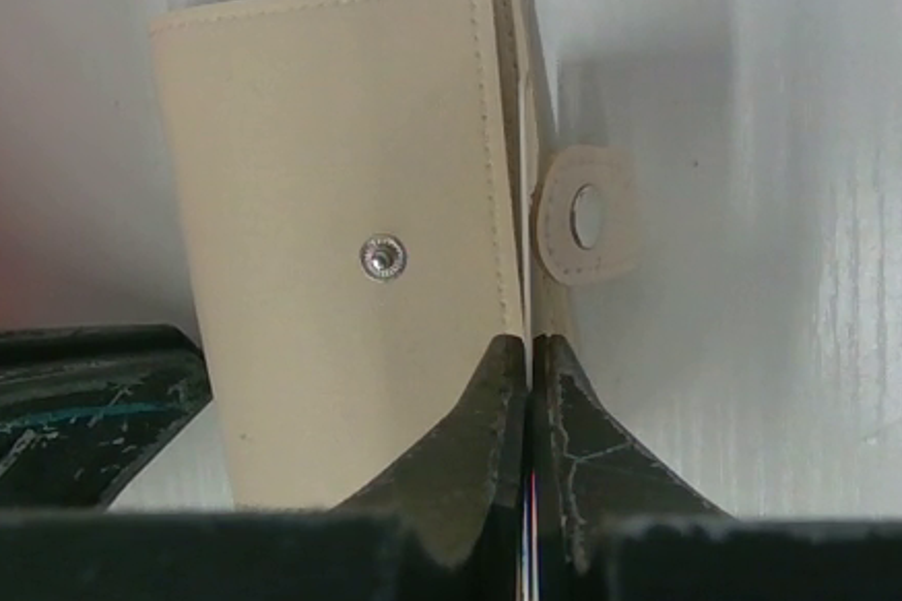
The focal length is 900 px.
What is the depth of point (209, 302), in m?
0.177
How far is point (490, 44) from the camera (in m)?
0.155
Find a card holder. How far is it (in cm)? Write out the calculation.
Location: (331, 166)
Endpoints: (191, 269), (630, 193)
Span in pixels = sqrt((630 - 191)^2 + (269 - 193)^2) = 446 px
True span ≈ 8.8 cm
Depth = focal length * true span / span in pixels = 900 * 8.8 / 446 = 17.8 cm
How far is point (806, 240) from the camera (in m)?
0.167
